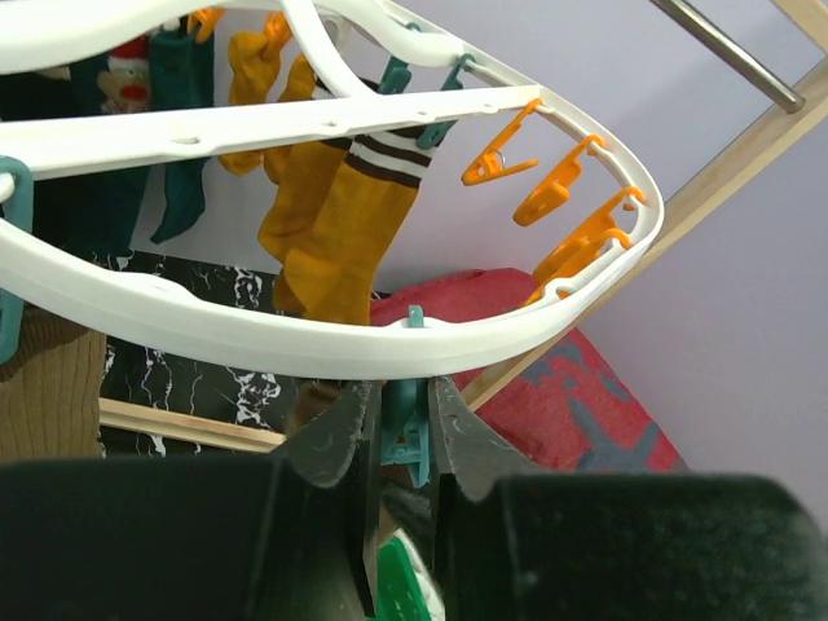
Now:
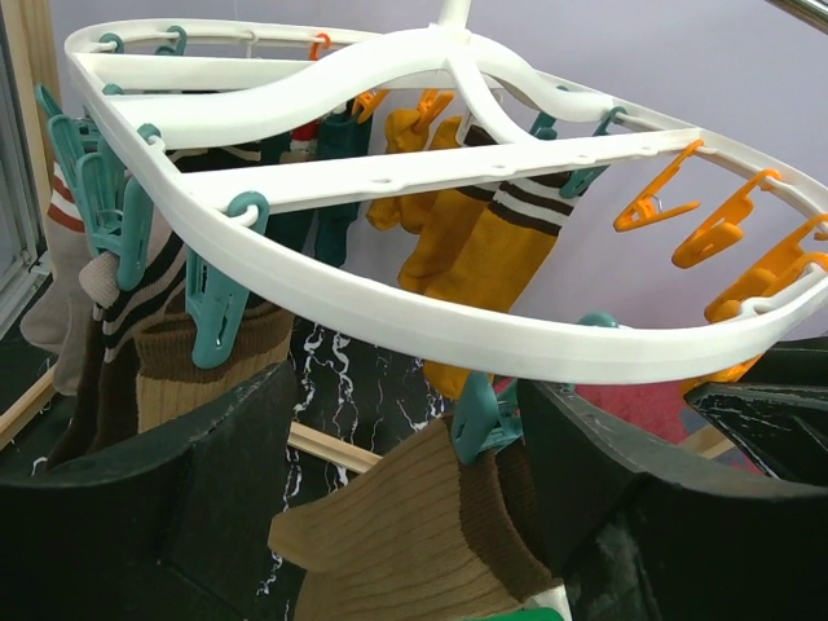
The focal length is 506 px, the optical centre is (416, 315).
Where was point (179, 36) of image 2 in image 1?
out of view
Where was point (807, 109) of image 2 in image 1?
[590, 45]
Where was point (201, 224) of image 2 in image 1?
out of view
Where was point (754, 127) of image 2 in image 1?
[548, 59]
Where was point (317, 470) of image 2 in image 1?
[127, 443]
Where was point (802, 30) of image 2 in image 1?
out of view
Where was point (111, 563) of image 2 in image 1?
on the gripper
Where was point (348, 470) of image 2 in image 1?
[164, 437]
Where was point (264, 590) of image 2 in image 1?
hidden
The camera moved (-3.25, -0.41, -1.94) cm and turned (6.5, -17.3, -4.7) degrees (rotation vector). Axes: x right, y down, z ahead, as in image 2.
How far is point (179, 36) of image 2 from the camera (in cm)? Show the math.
In image 1: out of view, so can't triangulate
Estimated depth ~ 35.2 cm
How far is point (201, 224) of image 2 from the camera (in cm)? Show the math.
In image 1: out of view, so can't triangulate
Estimated depth ~ 12.6 cm
